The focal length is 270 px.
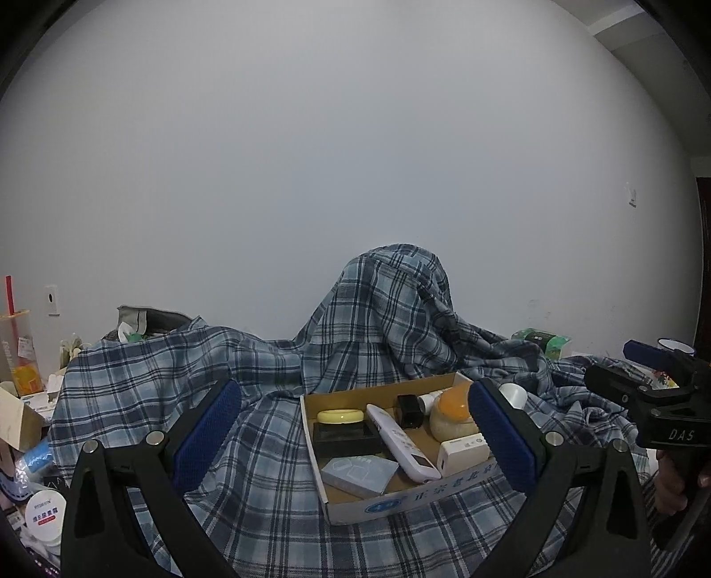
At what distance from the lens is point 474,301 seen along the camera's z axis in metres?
0.582

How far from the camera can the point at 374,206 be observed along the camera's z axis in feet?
1.700

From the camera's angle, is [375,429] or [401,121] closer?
[375,429]

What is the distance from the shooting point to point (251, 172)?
0.471m

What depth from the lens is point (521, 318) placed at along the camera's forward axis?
61.2 cm

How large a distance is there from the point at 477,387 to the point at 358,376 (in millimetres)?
307

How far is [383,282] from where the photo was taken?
39.4 centimetres

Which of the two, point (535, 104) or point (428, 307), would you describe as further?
point (535, 104)

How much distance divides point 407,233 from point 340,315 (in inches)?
10.03

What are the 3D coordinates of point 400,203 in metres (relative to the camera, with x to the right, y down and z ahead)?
(0.091, -0.194, 0.524)

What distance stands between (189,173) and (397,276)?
46.9 centimetres

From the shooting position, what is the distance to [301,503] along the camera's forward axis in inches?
7.82

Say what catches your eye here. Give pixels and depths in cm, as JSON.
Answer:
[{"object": "black case", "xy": [347, 438], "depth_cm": 25.4}, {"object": "grey card box", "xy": [360, 474], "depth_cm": 22.0}, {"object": "white charger", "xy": [462, 454], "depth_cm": 21.2}, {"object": "white remote", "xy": [402, 438], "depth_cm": 26.5}, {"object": "shallow cardboard box", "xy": [378, 503], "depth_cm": 17.4}, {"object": "orange-lidded jar", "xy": [453, 416], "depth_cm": 26.6}]

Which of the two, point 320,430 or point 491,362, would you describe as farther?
point 491,362

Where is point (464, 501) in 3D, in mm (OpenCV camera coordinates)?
(103, 190, 191)

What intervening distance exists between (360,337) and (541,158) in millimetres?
688

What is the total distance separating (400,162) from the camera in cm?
50.9

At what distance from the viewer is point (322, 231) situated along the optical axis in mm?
512
